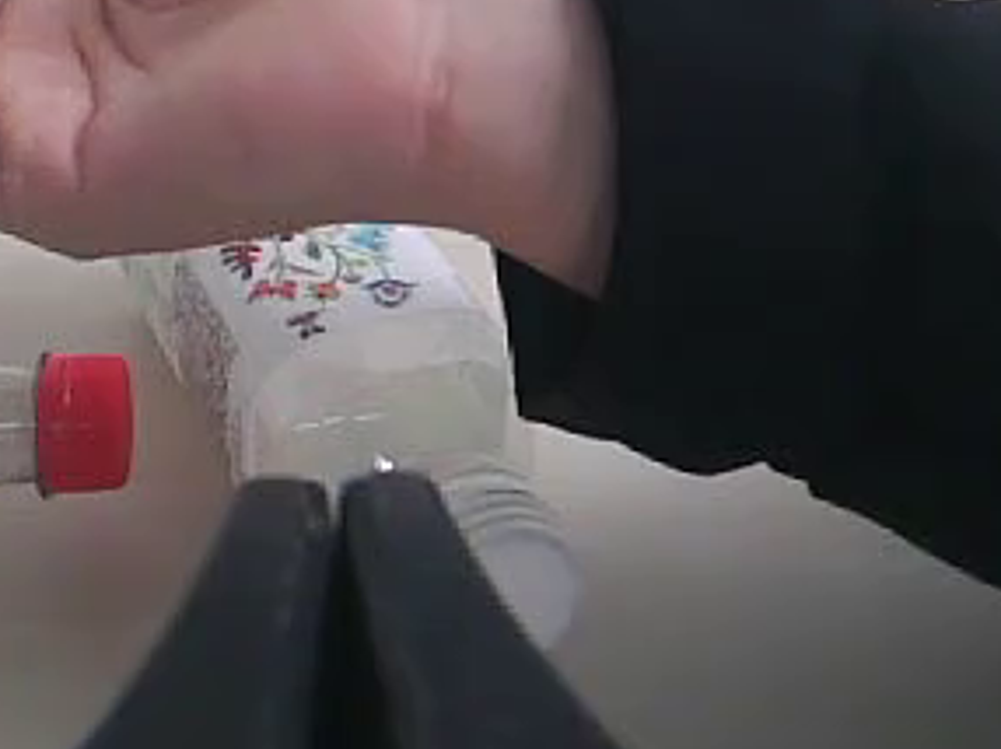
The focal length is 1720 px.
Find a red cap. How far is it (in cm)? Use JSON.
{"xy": [82, 386], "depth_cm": 36.1}
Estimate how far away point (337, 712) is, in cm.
10.1
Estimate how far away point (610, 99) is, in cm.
25.5
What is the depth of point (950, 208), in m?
0.247
